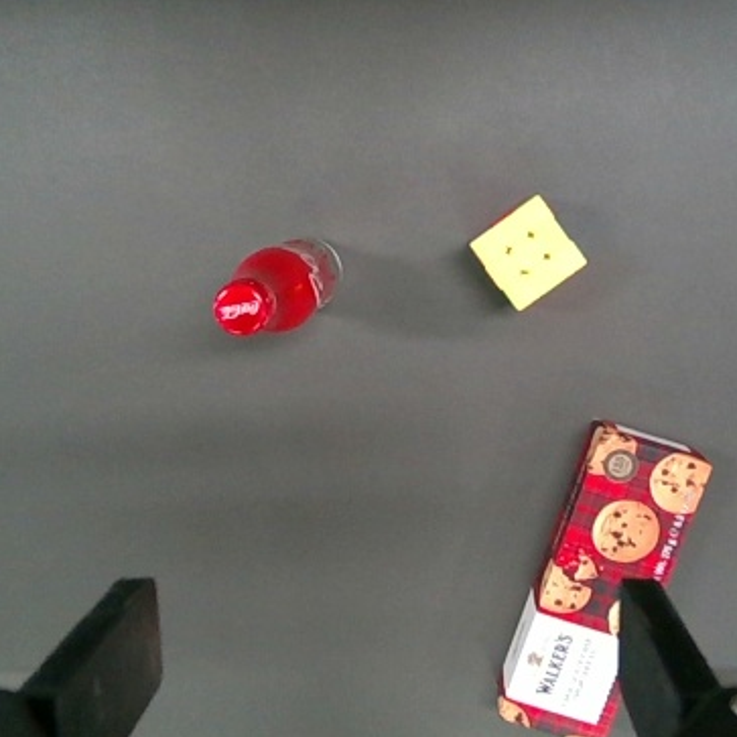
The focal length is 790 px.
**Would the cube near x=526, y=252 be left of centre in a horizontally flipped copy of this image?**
yes

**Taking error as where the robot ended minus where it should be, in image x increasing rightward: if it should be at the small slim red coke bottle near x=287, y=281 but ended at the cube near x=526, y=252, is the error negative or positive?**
positive

